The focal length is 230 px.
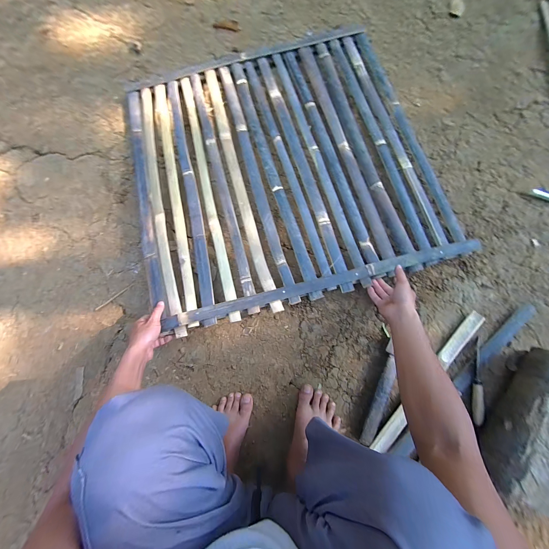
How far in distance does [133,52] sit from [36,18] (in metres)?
0.46

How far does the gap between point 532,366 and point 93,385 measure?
1.09m

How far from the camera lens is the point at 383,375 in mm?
565

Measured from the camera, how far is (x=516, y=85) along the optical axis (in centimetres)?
79.8

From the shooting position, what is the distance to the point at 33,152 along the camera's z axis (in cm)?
81.4

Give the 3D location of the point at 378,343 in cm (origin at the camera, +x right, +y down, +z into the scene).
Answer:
(27.2, 18.0, 60.5)

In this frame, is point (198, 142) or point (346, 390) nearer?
point (346, 390)

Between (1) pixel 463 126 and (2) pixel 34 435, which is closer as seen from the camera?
(2) pixel 34 435

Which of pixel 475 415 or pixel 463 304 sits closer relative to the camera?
pixel 475 415

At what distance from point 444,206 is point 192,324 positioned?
30.84 inches

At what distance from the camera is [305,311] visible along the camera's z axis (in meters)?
0.64

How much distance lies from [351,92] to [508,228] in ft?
2.13

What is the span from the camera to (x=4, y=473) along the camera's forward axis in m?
0.63

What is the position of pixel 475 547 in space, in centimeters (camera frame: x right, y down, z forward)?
(15.8, 21.4, 18.2)

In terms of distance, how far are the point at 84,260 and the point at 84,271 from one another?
0.122 feet

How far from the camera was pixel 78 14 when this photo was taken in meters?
0.94

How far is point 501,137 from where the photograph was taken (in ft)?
2.52

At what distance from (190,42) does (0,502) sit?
160.5 centimetres

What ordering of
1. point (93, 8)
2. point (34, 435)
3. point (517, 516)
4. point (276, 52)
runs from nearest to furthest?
point (517, 516)
point (34, 435)
point (276, 52)
point (93, 8)

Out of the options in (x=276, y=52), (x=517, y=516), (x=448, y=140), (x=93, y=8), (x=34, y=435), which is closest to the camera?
(x=517, y=516)

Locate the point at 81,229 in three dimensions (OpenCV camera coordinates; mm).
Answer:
(-622, -144, 748)

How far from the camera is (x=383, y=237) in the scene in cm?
65.3

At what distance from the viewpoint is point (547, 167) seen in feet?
2.43
